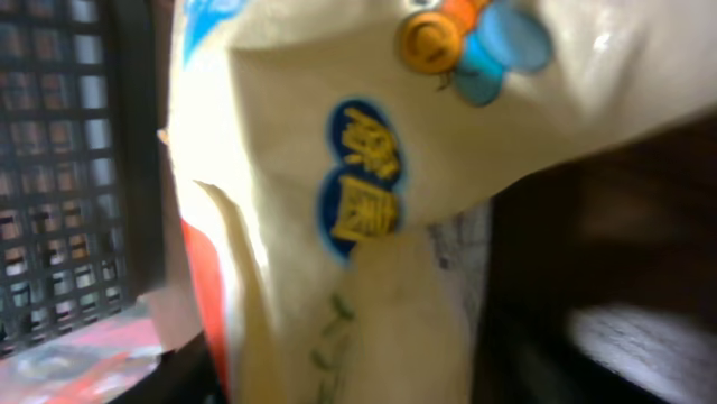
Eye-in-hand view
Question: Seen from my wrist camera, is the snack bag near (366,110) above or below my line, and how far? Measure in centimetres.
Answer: 5.7 cm up.

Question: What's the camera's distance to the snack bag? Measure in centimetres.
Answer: 7.3 cm.

